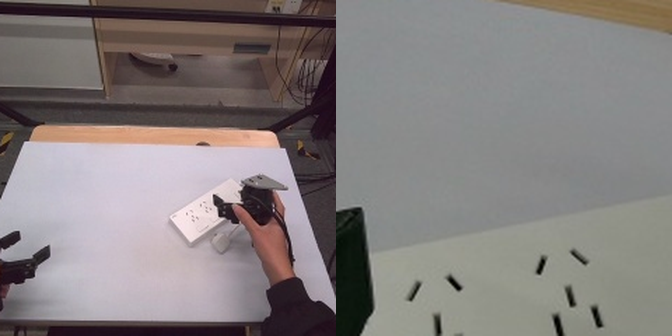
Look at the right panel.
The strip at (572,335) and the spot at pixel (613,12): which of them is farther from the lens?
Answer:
The spot at pixel (613,12) is more distant.
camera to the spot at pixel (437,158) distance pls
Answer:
Looks like 9.4 inches.
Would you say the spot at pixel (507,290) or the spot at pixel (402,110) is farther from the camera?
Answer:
It's the spot at pixel (402,110).
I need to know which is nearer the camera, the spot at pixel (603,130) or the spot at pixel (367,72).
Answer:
It looks like the spot at pixel (603,130) is nearer.
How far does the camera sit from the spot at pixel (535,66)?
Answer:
Roughly 11.3 inches.
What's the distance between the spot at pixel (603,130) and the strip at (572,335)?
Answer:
The distance is about 5.0 inches.
